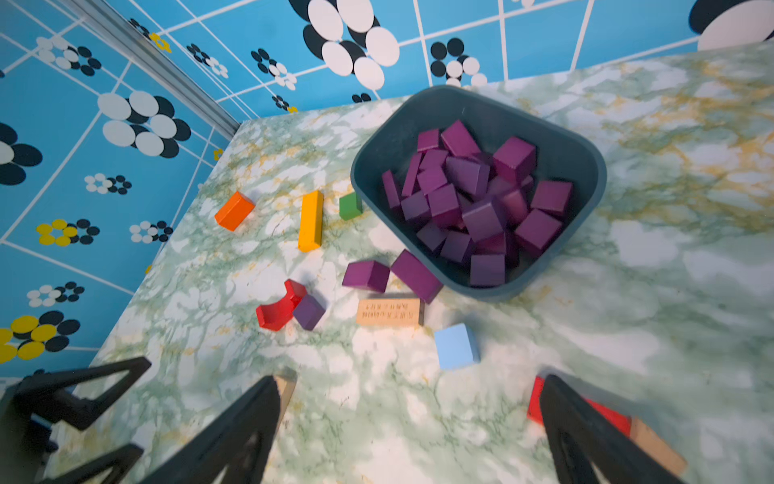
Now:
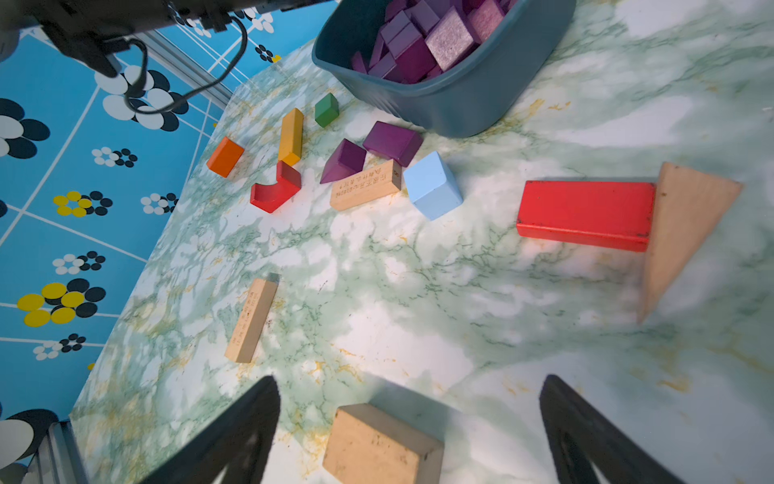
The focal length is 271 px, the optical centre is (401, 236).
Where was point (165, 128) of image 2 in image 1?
[164, 155]
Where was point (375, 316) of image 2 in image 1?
[396, 451]
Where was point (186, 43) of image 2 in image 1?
[198, 76]
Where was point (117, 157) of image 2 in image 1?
[111, 184]
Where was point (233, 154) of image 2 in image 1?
[243, 211]
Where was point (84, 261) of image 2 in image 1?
[61, 293]
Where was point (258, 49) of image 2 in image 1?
[275, 98]
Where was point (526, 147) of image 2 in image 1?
[535, 330]
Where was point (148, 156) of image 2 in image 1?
[142, 183]
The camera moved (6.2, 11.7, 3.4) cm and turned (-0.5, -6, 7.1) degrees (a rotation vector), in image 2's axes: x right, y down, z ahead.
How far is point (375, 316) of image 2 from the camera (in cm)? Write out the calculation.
In image 1: (396, 451)
Lens distortion: small, but non-square pixels can throw off triangulation
Depth by eye ≈ 20.3 cm
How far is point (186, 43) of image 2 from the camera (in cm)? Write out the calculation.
In image 1: (198, 76)
Lens distortion: small, but non-square pixels can throw off triangulation
Depth by eye ≈ 59.3 cm
